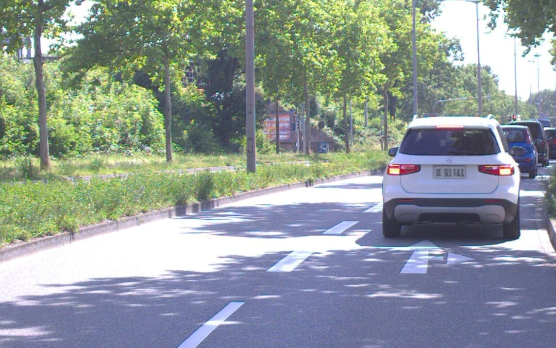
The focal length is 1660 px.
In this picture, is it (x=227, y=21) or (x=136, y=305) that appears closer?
(x=136, y=305)

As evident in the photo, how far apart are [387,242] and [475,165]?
171 cm

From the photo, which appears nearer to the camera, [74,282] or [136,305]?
[136,305]

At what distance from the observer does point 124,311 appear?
13915 mm

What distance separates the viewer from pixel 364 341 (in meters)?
12.0

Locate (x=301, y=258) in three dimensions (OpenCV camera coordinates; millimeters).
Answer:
(269, 966, 19194)

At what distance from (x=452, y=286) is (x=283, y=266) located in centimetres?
269

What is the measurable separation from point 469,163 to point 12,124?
59.6 m

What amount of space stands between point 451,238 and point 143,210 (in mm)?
4727

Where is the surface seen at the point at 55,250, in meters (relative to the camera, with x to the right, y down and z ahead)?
(-2.61, 0.88, 19.53)

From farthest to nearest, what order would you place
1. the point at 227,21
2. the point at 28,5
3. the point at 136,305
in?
the point at 227,21 → the point at 28,5 → the point at 136,305

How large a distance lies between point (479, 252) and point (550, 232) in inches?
158

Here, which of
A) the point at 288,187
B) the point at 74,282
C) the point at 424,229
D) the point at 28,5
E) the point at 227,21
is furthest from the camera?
the point at 227,21

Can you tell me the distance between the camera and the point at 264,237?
22.9 m

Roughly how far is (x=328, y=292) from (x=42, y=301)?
268cm

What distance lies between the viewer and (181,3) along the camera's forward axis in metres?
52.8

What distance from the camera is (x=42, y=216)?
20127 millimetres

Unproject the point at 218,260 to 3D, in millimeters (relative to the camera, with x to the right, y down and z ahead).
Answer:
(-675, 970, 18905)

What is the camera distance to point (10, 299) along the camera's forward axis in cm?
1474

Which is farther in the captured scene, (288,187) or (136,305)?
(288,187)

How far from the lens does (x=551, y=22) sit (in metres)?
60.8

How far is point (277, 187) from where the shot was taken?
3676cm

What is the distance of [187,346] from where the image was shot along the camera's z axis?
1162cm
